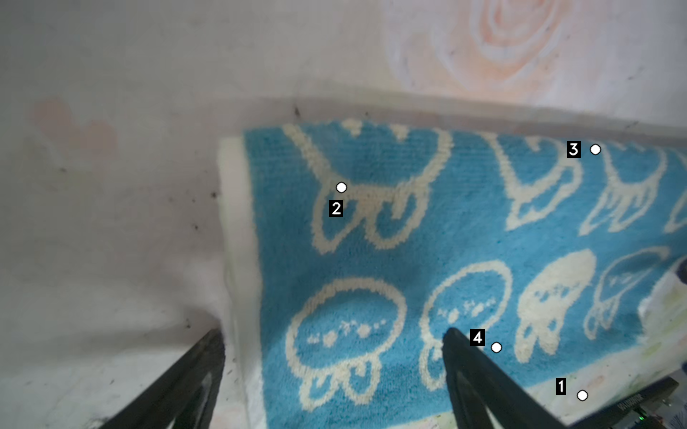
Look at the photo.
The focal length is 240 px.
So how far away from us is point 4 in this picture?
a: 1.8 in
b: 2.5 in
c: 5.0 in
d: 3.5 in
c
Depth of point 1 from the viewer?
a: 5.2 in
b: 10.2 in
b
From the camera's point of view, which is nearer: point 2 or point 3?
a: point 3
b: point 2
b
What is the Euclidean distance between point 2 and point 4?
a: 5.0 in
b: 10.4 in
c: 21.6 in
a
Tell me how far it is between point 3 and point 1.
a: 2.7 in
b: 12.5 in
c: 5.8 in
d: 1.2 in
b
